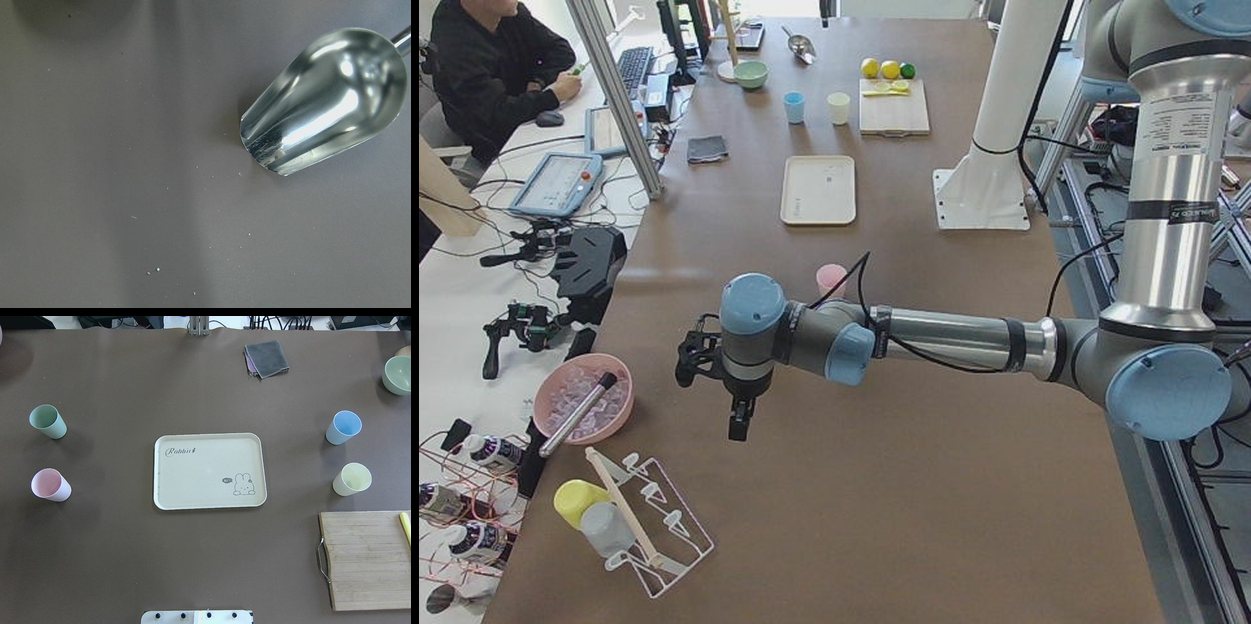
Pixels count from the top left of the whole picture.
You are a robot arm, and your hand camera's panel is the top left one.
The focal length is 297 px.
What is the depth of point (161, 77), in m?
0.299
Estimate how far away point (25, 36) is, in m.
0.303
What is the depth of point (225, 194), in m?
0.303
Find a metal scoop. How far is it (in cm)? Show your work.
Position in the image: (327, 103)
Endpoints: (303, 50), (365, 141)
Apparent span = √((365 - 303)² + (141 - 50)²) = 110 px
Real span ≈ 9.8 cm
Distance = focal length · real span / apparent span = 297 · 9.8 / 110 = 26.5 cm
